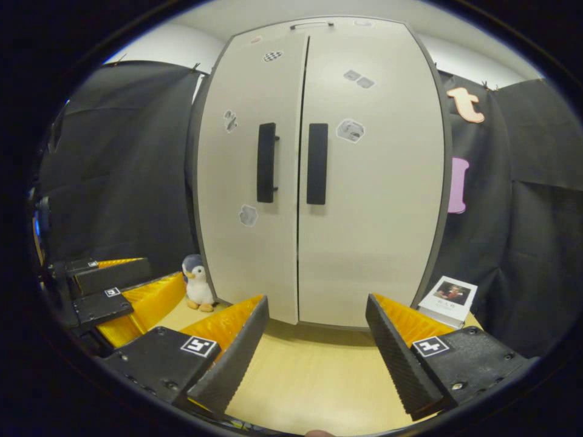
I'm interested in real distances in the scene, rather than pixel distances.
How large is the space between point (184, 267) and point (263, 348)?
1.302 ft

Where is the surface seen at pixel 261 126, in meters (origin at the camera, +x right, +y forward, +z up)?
(-0.054, 0.287, 0.171)

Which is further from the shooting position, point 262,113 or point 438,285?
point 438,285

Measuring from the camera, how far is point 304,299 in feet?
1.19

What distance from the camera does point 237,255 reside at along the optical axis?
394mm

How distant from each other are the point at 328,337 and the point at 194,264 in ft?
1.62

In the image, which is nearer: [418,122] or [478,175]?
[418,122]

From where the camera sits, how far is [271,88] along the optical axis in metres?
0.28

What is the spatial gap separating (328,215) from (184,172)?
2.965 ft

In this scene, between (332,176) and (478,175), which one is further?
(478,175)

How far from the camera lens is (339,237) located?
11.90 inches

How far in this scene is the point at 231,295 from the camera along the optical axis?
0.45 m

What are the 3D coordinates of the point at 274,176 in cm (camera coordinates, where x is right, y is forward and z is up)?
(-2.9, 31.0, 7.6)

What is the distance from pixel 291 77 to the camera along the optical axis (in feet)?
0.85

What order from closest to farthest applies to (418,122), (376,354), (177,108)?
1. (418,122)
2. (376,354)
3. (177,108)

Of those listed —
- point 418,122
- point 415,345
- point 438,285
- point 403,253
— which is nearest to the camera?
point 415,345

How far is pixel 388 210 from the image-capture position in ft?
0.87

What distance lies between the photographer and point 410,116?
0.22m

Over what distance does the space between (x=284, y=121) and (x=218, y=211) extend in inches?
9.23

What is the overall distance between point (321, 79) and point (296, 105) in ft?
0.24

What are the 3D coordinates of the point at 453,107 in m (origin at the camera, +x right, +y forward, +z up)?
(0.698, 0.499, 0.591)

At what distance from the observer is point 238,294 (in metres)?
0.43

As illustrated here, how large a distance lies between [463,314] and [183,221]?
47.72 inches
